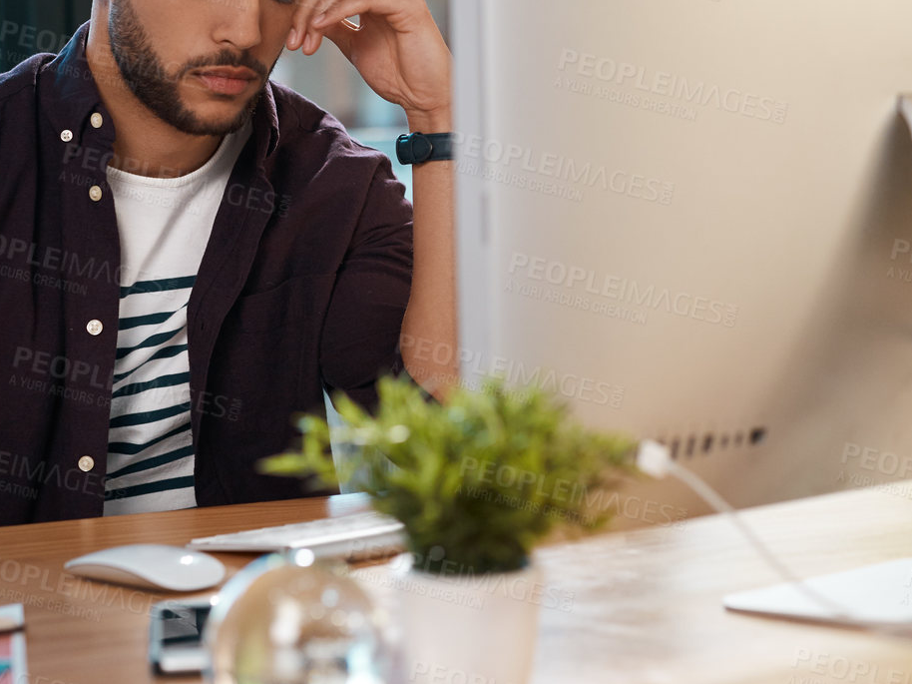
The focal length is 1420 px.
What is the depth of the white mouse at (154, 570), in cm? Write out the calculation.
Edge pixels: (66, 562), (223, 579)
True span across the view ≈ 10.5 cm
Span in pixels = √((223 - 66)² + (579 - 562)²) = 158 px
Distance from the camera = focal length × true span / span in pixels = 1420 × 10.5 / 158 = 94.4 cm
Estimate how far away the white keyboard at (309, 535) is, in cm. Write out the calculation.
Edge pixels: (194, 549), (397, 520)
True span across the view ≈ 14.7 cm
Span in pixels = √((397 - 194)² + (549 - 520)²) = 205 px
Distance from the camera = focal length × true span / span in pixels = 1420 × 14.7 / 205 = 101.8 cm
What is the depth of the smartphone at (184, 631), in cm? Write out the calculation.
Edge pixels: (180, 599), (180, 674)
True span across the view ≈ 4.3 cm
Span in pixels = 674 - 599 = 75 px
Distance from the camera = focal length × true span / span in pixels = 1420 × 4.3 / 75 = 81.4 cm
